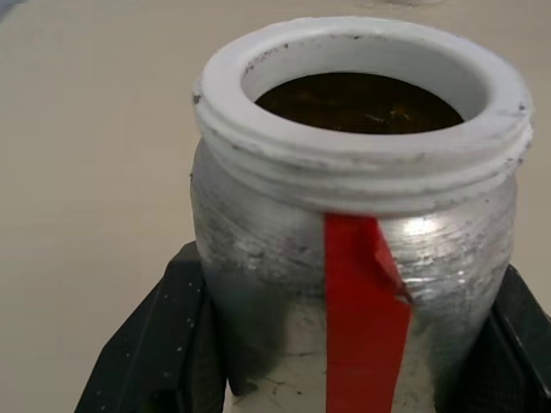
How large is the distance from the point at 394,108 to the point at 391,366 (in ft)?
0.127

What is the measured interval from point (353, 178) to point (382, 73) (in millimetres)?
28

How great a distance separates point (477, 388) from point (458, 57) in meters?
0.048

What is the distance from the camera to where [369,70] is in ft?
0.237

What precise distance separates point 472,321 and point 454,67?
0.035 metres

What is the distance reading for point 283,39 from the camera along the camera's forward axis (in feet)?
0.226

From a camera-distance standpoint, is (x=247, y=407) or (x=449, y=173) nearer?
(x=449, y=173)

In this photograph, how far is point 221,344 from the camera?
0.244 feet

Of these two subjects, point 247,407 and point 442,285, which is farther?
point 247,407

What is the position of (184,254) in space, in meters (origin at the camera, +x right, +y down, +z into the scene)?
(-0.015, 0.008, 0.078)

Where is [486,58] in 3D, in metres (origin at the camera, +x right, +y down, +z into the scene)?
(0.029, -0.020, 0.064)

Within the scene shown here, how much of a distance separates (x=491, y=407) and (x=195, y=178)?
0.171 ft

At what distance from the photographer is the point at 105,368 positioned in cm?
6.2

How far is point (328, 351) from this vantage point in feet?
0.196

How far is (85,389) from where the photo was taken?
6.1cm

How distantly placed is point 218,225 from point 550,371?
0.046m

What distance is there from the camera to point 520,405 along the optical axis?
5.8cm

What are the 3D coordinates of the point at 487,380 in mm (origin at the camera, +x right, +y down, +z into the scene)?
(30, 25, 65)

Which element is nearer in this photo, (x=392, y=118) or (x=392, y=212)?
(x=392, y=212)

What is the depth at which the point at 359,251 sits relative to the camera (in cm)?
5.3

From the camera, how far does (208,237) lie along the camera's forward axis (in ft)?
0.208
